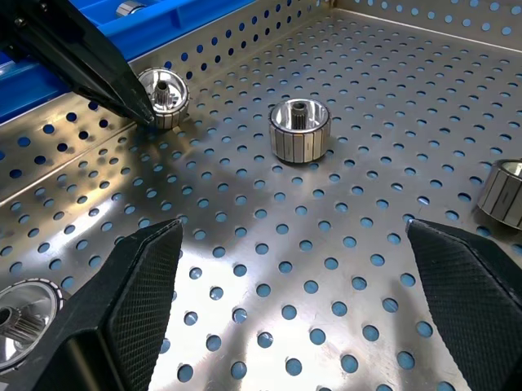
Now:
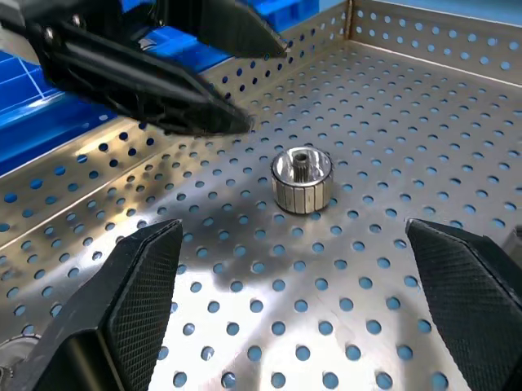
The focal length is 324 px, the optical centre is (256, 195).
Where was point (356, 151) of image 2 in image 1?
[349, 107]
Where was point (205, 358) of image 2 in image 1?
[214, 298]
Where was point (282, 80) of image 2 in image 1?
[269, 46]
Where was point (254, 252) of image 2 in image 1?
[255, 201]
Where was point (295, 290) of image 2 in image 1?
[299, 232]
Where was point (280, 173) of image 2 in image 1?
[279, 122]
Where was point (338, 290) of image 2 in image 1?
[341, 229]
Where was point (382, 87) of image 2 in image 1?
[369, 50]
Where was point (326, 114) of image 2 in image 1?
[317, 75]
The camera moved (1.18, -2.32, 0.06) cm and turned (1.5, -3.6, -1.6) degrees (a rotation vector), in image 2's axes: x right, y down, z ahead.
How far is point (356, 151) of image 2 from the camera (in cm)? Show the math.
Match in image 1: (349, 107)
Lens distortion: small
Corrected for the turn = (349, 107) rotated by (-1.5, 3.6, 1.6) degrees = (373, 117)
Parallax in y = 117 - 151 = -34 px
Pixels from centre = 117 - 195 = -78 px
Depth = (focal length · move down - pixels from centre · move ahead) / parallax = (324 · (-2.32) - (-78) · 0.06) / (-34) = (-751.68 - (-4.68)) / (-34) = -747 / (-34) = 22.0 cm
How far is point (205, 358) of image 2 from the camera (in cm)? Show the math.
Match in image 1: (214, 298)
Lens distortion: small
Corrected for the turn = (214, 298) rotated by (-1.5, 3.6, 1.6) degrees = (231, 306)
Parallax in y = 306 - 358 = -52 px
Pixels from centre = 306 - 195 = 111 px
Depth = (focal length · move down - pixels from centre · move ahead) / parallax = (324 · (-2.32) - 111 · 0.06) / (-52) = (-751.68 - 6.66) / (-52) = -758.34 / (-52) = 14.6 cm
